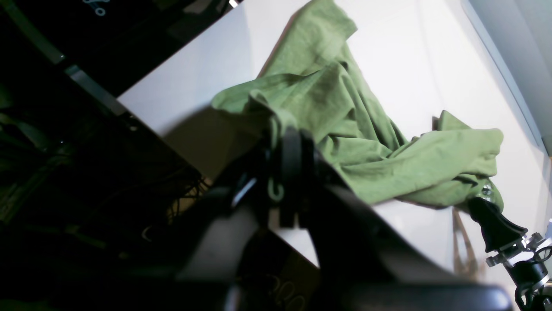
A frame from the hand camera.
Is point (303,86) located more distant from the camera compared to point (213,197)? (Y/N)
Y
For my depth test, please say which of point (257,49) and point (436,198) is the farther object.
Point (436,198)
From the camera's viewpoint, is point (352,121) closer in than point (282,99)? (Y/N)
N
